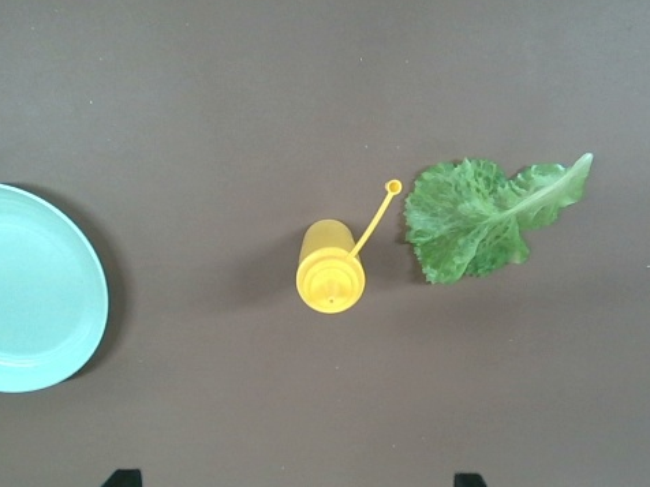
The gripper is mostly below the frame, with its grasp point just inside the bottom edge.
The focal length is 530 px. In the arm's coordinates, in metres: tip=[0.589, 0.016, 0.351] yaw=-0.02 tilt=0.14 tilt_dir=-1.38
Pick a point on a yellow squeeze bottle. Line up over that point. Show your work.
Yellow squeeze bottle: pixel (329, 280)
Where the gripper would land: (310, 306)
Offset right in the picture ≈ 0.014 m
Offset up in the picture ≈ 0.018 m
Picture right, in the arm's axes = (cos(yaw), sin(yaw)) = (cos(-0.02), sin(-0.02)) = (1.000, -0.020)
Picture up, in the arm's axes = (-sin(yaw), cos(yaw)) = (0.020, 1.000)
Move = offset right · picture right + offset up · picture up = 0.014 · (1.000, -0.020) + 0.018 · (0.020, 1.000) = (0.014, 0.018) m
Goal = tip + move = (0.589, 0.016) + (0.014, 0.018) = (0.603, 0.034) m
Length of the move = √(0.014² + 0.018²) = 0.023 m
Lined up already (within 0.02 m)? 0.023 ≥ 0.02, so no
